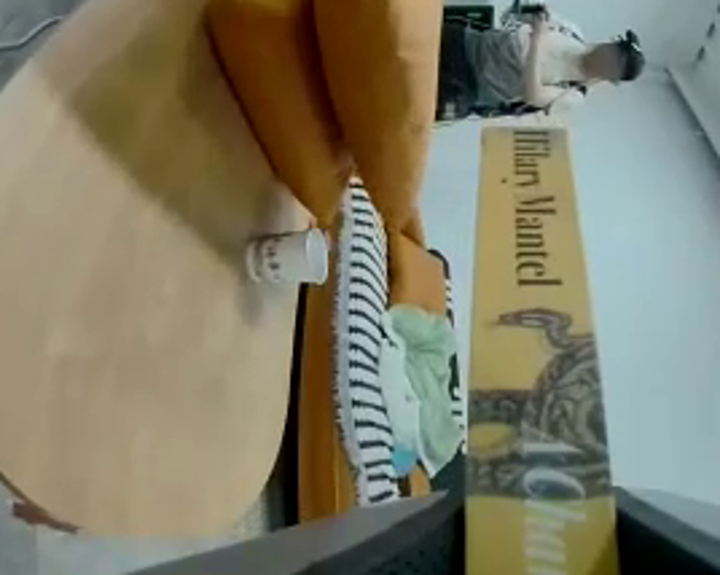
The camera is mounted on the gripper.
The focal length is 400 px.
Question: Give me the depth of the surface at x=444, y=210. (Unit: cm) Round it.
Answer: Approx. 242 cm.

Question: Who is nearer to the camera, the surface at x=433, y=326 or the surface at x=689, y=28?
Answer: The surface at x=433, y=326.

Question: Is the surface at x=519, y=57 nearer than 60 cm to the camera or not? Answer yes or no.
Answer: No.

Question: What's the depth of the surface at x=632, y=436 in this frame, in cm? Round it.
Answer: Approx. 150 cm.

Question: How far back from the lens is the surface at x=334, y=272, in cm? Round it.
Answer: Approx. 154 cm.

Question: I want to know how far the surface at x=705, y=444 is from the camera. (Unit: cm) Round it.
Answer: Approx. 135 cm.

